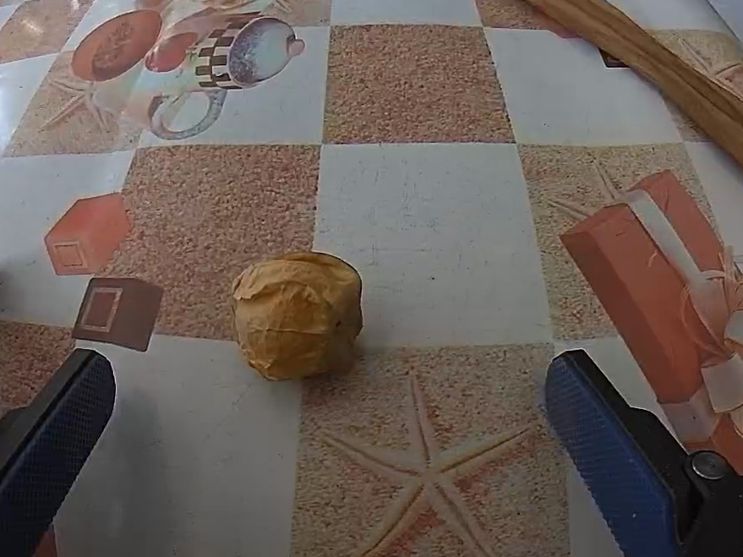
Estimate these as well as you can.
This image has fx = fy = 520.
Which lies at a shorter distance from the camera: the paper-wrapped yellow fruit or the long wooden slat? The paper-wrapped yellow fruit
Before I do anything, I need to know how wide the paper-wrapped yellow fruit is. About 0.027 m
